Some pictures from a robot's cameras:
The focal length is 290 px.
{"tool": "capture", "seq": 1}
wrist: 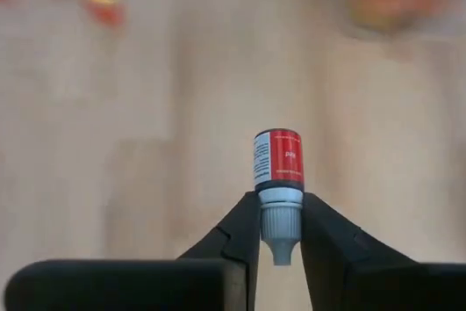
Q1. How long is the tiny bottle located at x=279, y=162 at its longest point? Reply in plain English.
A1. I'd guess 5 cm.

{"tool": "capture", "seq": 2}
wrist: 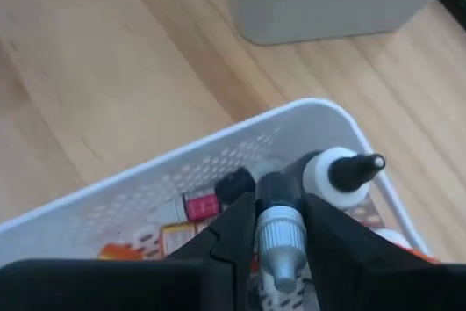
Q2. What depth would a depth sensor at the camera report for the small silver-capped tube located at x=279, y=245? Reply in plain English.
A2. Depth: 8 cm.

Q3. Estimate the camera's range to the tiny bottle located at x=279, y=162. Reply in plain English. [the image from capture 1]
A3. 10 cm from the camera.

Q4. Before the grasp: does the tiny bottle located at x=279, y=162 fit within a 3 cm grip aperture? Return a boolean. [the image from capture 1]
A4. True

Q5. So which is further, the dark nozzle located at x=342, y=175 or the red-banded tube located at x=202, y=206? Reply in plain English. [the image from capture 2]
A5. The red-banded tube, I'd say.

